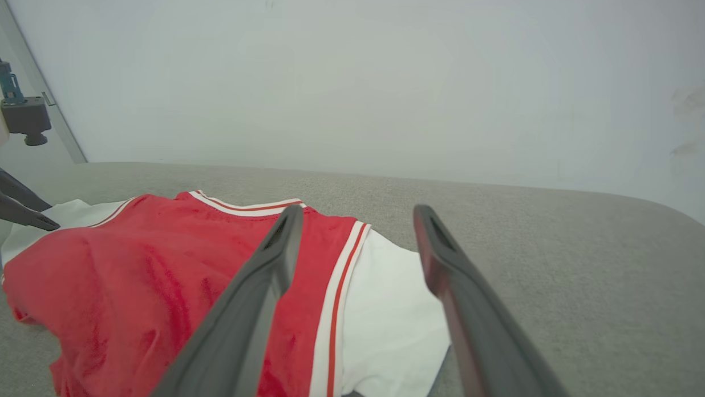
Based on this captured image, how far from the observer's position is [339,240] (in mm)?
273

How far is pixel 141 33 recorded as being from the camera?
1.858ft

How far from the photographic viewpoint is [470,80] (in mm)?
486

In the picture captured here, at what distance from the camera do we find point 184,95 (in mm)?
616

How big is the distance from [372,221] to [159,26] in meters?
0.614

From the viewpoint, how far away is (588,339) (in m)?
0.188

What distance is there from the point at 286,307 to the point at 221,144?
1.840 ft

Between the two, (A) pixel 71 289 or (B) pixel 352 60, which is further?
(B) pixel 352 60

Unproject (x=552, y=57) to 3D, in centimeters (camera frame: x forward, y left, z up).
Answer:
(44.4, -33.2, 23.4)

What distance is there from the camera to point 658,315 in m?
0.202

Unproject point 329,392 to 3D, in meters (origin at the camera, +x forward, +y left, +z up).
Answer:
(0.162, 0.014, -0.115)

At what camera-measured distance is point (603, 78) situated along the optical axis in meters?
0.441

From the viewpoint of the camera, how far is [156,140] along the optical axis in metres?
0.695

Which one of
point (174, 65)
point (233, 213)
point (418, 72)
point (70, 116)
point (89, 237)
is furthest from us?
point (70, 116)

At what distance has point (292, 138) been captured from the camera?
2.006 ft

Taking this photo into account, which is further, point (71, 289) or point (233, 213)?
point (233, 213)

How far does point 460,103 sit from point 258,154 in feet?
1.463

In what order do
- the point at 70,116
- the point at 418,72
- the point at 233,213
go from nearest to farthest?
the point at 233,213, the point at 418,72, the point at 70,116

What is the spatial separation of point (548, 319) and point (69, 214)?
20.66 inches

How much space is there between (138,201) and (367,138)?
1.310 feet

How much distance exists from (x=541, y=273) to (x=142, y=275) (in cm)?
30.7

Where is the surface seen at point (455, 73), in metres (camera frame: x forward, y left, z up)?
(0.486, -0.182, 0.222)

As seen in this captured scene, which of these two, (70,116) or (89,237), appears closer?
(89,237)
